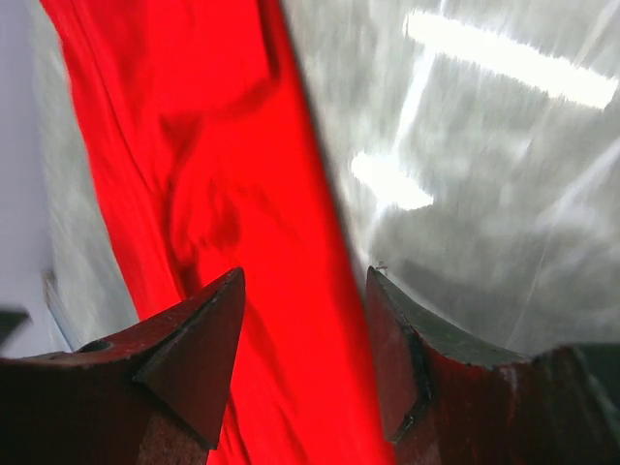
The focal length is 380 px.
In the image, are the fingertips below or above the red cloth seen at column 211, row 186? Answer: In the image, the fingertips are below the red cloth seen at column 211, row 186.
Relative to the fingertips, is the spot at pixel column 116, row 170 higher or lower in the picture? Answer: The spot at pixel column 116, row 170 is higher in the picture.
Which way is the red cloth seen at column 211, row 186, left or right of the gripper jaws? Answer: Going by the photo, left.
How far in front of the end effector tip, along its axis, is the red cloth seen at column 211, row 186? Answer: 7.8 cm forward.
